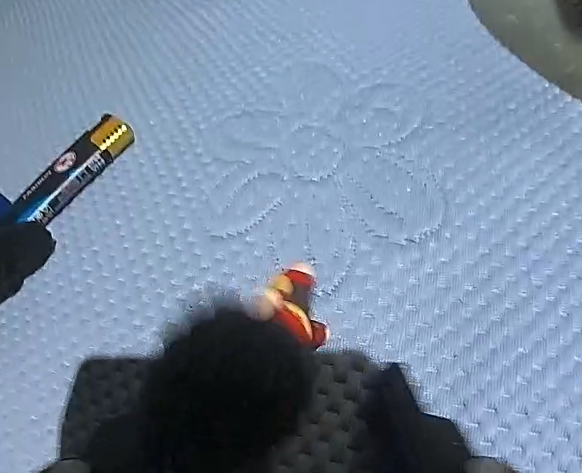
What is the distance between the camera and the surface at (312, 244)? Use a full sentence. In camera coordinates, the surface at (312, 244) has a depth of 15.5 centimetres.
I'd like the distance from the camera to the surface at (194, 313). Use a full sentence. The camera sees the surface at (194, 313) at a depth of 14.9 centimetres.
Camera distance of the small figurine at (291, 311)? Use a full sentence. Looking through the camera, the small figurine at (291, 311) is about 13.7 centimetres away.
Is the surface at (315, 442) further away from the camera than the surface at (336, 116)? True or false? False
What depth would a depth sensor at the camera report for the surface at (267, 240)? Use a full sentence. In camera coordinates, the surface at (267, 240) has a depth of 16.0 centimetres.
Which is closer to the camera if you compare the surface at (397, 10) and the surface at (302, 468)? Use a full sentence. Of the surface at (397, 10) and the surface at (302, 468), the one in front from the camera's view is the surface at (302, 468).
